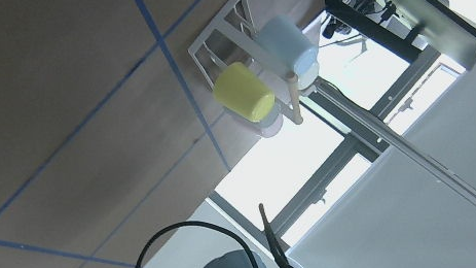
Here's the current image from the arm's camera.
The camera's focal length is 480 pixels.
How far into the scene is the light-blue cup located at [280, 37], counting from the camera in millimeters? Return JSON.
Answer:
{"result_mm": 771}
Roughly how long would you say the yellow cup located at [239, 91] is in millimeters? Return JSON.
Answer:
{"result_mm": 100}
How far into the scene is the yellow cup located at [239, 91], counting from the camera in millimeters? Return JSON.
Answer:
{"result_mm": 766}
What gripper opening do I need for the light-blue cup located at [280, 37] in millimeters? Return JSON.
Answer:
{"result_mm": 54}
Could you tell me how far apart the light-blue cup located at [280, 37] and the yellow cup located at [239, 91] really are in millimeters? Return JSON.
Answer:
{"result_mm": 110}
